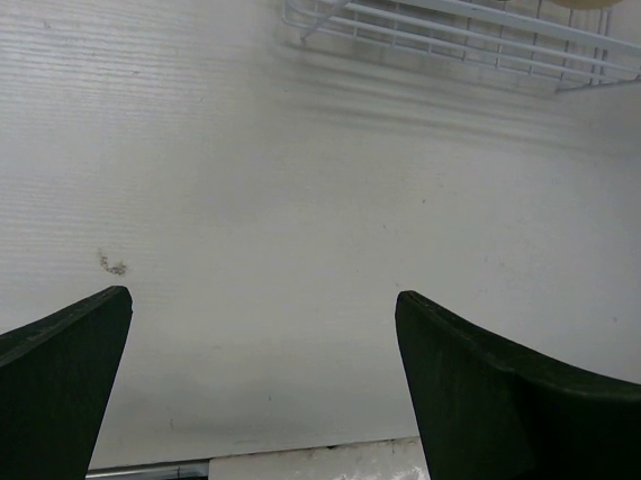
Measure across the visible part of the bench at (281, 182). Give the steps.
Physical span ≈ 30.7 cm
Edges: (281, 29), (281, 446)
Apparent span = 446 - 29 = 417 px
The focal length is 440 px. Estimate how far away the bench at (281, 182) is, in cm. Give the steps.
Depth = focal length * physical span / apparent span = 440 * 30.7 / 417 = 32.4 cm
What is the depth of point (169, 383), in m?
0.309
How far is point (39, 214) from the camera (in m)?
0.281
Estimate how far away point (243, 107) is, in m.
0.308
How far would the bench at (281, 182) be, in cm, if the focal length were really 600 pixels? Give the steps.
Depth = focal length * physical span / apparent span = 600 * 30.7 / 417 = 44.2 cm
